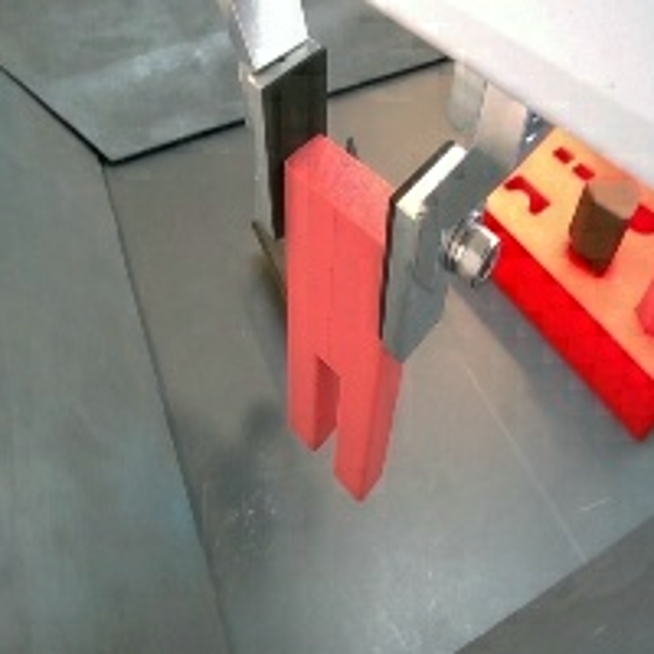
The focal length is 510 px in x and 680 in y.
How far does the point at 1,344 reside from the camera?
33.8cm

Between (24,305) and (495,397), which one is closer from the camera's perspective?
(24,305)

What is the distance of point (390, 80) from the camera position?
2.235ft

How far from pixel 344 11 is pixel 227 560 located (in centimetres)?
52.9

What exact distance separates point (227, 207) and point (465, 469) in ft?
1.05

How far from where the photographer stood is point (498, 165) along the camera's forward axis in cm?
9.8

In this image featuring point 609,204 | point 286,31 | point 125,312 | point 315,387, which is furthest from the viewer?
point 125,312

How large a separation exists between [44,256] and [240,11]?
14.45 inches

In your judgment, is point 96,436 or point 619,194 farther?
point 619,194

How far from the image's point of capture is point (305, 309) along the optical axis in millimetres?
159

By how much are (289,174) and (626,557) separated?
1.091ft

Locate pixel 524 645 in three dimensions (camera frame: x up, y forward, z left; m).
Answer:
(-0.148, 0.306, -0.122)

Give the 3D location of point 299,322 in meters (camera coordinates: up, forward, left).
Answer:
(0.001, 0.166, 0.009)

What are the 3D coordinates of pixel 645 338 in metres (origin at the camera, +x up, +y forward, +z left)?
(-0.007, 0.402, -0.253)

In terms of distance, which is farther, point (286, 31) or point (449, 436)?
point (449, 436)

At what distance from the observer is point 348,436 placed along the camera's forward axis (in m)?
0.18

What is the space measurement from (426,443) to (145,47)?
46.2 cm

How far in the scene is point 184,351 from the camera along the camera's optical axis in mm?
456

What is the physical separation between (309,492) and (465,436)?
0.13 metres

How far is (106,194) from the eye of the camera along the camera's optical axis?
0.55 m

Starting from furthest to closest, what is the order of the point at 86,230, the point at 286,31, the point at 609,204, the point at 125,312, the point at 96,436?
the point at 86,230
the point at 125,312
the point at 609,204
the point at 96,436
the point at 286,31

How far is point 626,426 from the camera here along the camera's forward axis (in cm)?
41.9

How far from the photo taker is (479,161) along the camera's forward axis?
101 millimetres
